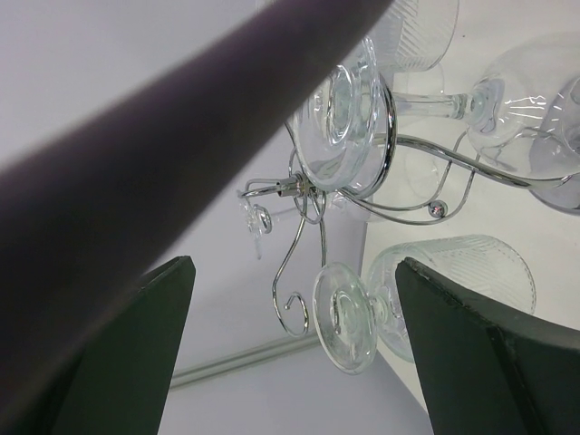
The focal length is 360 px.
Input: is pixel (520, 321) nearer to camera compared to pixel (378, 236)
1. No 2. Yes
Output: 2.
Input: Camera-to-pixel (519, 340) range?
1. 40 millimetres 2. 68 millimetres
Output: 2.
Input: Which lies at a shorter distance from the camera: pixel (236, 320) or pixel (505, 330)?
1. pixel (505, 330) 2. pixel (236, 320)
Output: 1.
Input: Give me the depth of pixel (378, 401).
1. 1442 millimetres 2. 773 millimetres
Output: 2.
Input: How far is pixel (520, 321) to pixel (505, 330)? Measure in millimeters. A rough figure will do.
Output: 9 millimetres
Input: how far is it pixel (519, 340) to pixel (247, 383)
1. 1395 millimetres 2. 501 millimetres 3. 300 millimetres 4. 836 millimetres
Output: 4.
Input: What's the range from the camera to pixel (247, 383)?
1. 808 millimetres 2. 511 millimetres
Output: 1.
